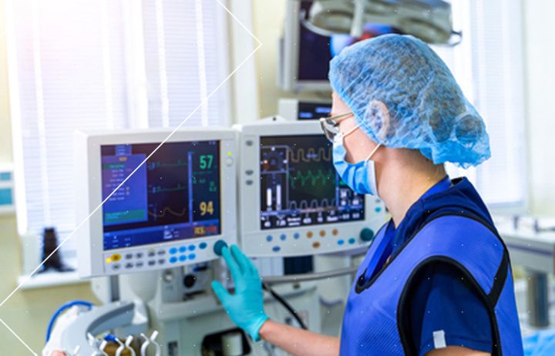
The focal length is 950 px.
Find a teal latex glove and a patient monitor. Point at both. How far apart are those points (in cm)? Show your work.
Teal latex glove: pixel (243, 293), depth ≈ 193.9 cm
Patient monitor: pixel (154, 198), depth ≈ 182.1 cm
Difference across the image ≈ 25.9 cm
Depth difference = 193.9 - 182.1 = 11.8 cm
Straight-line distance = √(difference across the image² + depth difference²) = √(25.9² + 11.8²) = 28.5 cm
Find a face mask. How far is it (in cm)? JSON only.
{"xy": [354, 170], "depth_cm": 171.5}
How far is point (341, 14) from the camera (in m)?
2.660
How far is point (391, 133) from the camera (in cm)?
164.7
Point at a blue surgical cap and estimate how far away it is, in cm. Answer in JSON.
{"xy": [409, 99], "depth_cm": 162.6}
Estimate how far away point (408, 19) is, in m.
2.552
